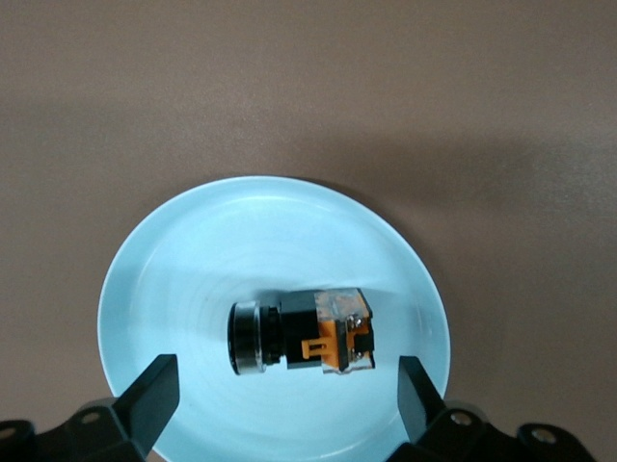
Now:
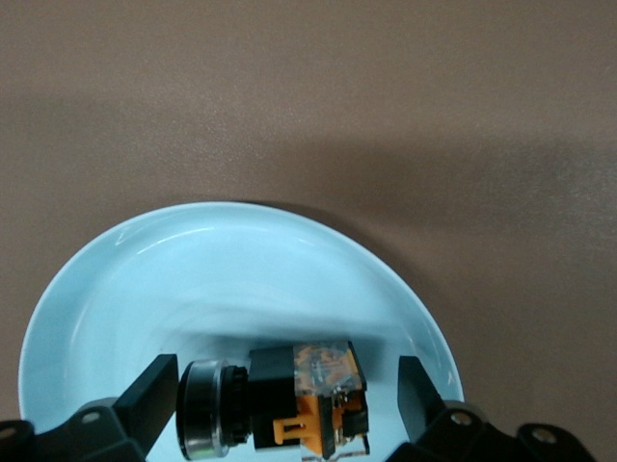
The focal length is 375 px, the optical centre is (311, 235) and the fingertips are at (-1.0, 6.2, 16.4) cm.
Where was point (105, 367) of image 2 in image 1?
[161, 313]
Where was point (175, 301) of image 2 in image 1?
[219, 259]
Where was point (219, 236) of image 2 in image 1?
[253, 205]
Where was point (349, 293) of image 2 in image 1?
[360, 250]
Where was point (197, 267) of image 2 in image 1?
[236, 230]
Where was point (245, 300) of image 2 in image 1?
[275, 256]
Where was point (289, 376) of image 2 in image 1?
[312, 309]
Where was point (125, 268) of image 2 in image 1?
[177, 233]
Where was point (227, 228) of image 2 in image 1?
[260, 198]
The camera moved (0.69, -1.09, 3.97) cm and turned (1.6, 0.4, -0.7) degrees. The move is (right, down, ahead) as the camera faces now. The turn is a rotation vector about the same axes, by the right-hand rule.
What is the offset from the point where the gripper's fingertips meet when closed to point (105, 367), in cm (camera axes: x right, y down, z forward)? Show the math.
Same point in image 1: (161, 313)
Lens distortion: small
Corrected for the turn = (161, 313) rotated by (-1.6, -0.4, 0.7) degrees = (156, 322)
Parallax in x = 156 - 105 = 51 px
Pixels from centre = 156 - 311 = -155 px
Depth = (focal length × move right - pixels from centre × move ahead) / parallax = (375 × 0.69 - (-155) × 3.97) / 51 = (258.75 - (-615.35)) / 51 = 874.1 / 51 = 17.1 cm
Right of the camera = (x - centre x) × depth / focal length = (105 - 311) × 17.1 / 375 = -9.4 cm
Down from the camera = (y - centre y) × depth / focal length = (367 - 235) × 17.1 / 375 = 6.0 cm
Offset = (right, down, depth) - fingertips = (-9.4, 6.0, 17.1) - (-1.0, 6.2, 16.4) = (-8.4, -0.2, 0.7) cm
Would the fingertips close on that exact spot? no
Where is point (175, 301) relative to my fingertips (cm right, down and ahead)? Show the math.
Same point in image 1: (219, 259)
Lens distortion: small
Corrected for the turn = (219, 259) rotated by (-1.6, -0.4, 0.7) degrees = (216, 268)
Parallax in x = 216 - 175 = 41 px
Pixels from centre = 216 - 311 = -95 px
Depth = (focal length × move right - pixels from centre × move ahead) / parallax = (375 × 0.69 - (-95) × 3.97) / 41 = (258.75 - (-377.15)) / 41 = 635.9 / 41 = 15.5 cm
Right of the camera = (x - centre x) × depth / focal length = (175 - 311) × 15.5 / 375 = -5.6 cm
Down from the camera = (y - centre y) × depth / focal length = (301 - 235) × 15.5 / 375 = 2.7 cm
Offset = (right, down, depth) - fingertips = (-5.6, 2.7, 15.5) - (-1.0, 6.2, 16.4) = (-4.6, -3.5, -0.9) cm
Would the fingertips close on that exact spot? no
